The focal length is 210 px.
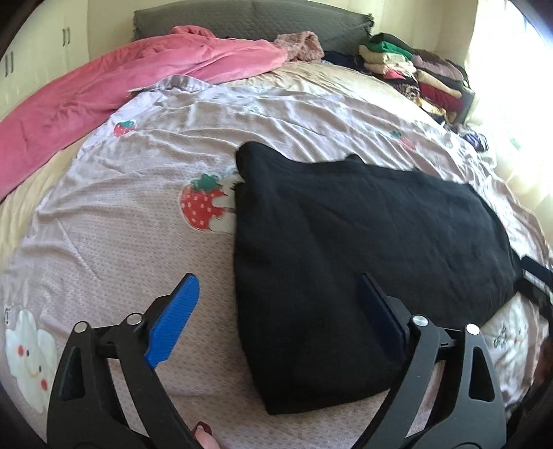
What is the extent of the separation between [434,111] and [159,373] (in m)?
1.981

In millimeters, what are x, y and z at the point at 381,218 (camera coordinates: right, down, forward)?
(100, -2, 185)

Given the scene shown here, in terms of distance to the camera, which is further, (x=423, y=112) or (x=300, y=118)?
(x=423, y=112)

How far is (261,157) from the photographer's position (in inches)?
7.69

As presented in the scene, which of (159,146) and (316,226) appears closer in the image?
(316,226)

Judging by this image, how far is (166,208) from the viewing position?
0.618 ft

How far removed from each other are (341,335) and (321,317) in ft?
0.059

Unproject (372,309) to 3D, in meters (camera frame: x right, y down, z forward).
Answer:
(0.046, 0.043, 0.088)

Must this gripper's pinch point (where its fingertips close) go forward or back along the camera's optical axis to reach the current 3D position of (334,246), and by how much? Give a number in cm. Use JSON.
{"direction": "forward", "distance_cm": 2.3}

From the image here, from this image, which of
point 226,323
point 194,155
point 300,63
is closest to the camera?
point 226,323

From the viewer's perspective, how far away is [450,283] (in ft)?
0.458

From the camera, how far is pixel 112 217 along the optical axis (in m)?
0.172

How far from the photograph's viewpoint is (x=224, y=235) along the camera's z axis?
176 millimetres

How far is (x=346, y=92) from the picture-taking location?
2.124 feet

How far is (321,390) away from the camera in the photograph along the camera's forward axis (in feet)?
0.287

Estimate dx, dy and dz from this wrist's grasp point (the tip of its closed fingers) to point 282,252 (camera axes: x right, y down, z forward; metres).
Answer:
(0.005, -0.011, 0.023)

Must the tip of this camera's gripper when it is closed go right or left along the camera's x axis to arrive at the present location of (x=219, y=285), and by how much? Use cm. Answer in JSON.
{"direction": "left", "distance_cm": 4.1}

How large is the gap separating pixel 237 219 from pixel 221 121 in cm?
21.3

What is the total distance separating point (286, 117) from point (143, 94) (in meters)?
0.387

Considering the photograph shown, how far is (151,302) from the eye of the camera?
0.130 meters

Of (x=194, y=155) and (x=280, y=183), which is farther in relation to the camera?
(x=194, y=155)

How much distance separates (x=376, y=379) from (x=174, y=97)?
0.609 meters

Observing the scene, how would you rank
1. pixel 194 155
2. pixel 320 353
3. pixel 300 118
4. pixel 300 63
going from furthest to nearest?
pixel 300 63, pixel 300 118, pixel 194 155, pixel 320 353

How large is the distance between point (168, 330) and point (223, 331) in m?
0.060

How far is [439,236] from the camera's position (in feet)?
0.594

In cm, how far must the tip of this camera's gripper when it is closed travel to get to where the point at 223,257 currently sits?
5.3

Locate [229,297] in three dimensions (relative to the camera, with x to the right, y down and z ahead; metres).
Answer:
(-0.033, 0.055, 0.142)
